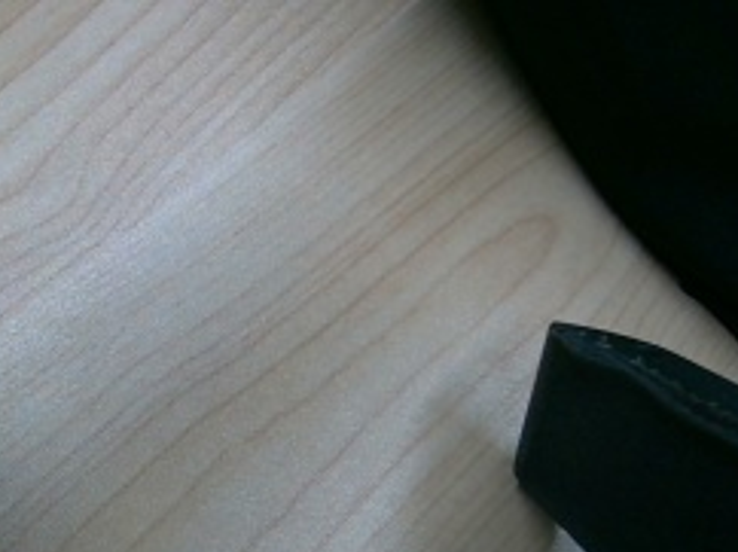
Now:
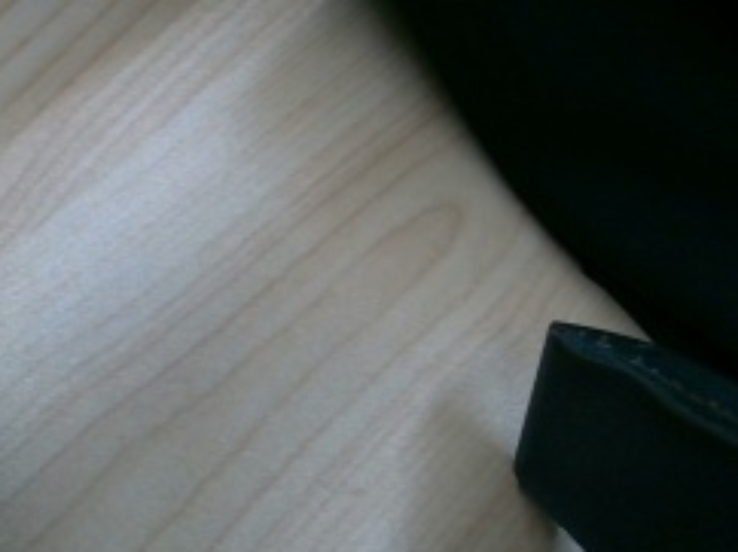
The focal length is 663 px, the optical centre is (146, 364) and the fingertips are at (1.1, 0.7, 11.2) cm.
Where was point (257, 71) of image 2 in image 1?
[347, 76]
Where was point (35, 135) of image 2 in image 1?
[125, 136]
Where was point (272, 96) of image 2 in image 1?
[363, 101]
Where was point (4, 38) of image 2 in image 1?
[92, 36]
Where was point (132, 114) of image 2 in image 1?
[222, 117]
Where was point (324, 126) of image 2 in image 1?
[416, 134]
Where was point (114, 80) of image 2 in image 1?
[203, 82]
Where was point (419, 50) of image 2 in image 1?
[509, 58]
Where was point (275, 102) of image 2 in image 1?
[366, 107]
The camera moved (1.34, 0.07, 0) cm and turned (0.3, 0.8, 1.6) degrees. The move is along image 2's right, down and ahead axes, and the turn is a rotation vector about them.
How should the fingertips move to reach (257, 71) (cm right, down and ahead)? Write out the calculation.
In image 1: (347, 76)
Lens distortion: small
Corrected for the turn = (347, 76) rotated by (-0.3, -0.8, -1.6) degrees = (328, 76)
Shift in x = 328 - 257 = 71 px
Pixels from centre = 328 - 146 = 182 px
Depth = (focal length * move right - pixels from centre * move ahead) / shift = (663 * 1.34 - 182 * 0) / 71 = (888.42 - 0) / 71 = 888.42 / 71 = 12.5 cm
Right of the camera = (x - centre x) * depth / focal length = (257 - 146) * 12.5 / 663 = 2.1 cm
Down from the camera = (y - centre y) * depth / focal length = (71 - 364) * 12.5 / 663 = -5.5 cm
From the fingertips = (right, down, depth) - fingertips = (2.1, -5.5, 12.5) - (1.1, 0.7, 11.2) = (1.0, -6.2, 1.3) cm
Between the fingers? no
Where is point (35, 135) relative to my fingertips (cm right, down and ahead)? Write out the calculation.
In image 1: (125, 136)
Lens distortion: small
Corrected for the turn = (125, 136) rotated by (-0.3, -0.8, -1.6) degrees = (109, 141)
Shift in x = 109 - 35 = 74 px
Pixels from centre = 109 - 146 = -37 px
Depth = (focal length * move right - pixels from centre * move ahead) / shift = (663 * 1.34 - (-37) * 0) / 74 = (888.42 - 0) / 74 = 888.42 / 74 = 12.0 cm
Right of the camera = (x - centre x) * depth / focal length = (35 - 146) * 12.0 / 663 = -2.0 cm
Down from the camera = (y - centre y) * depth / focal length = (135 - 364) * 12.0 / 663 = -4.1 cm
From the fingertips = (right, down, depth) - fingertips = (-2.0, -4.1, 12.0) - (1.1, 0.7, 11.2) = (-3.1, -4.8, 0.8) cm
Between the fingers? no
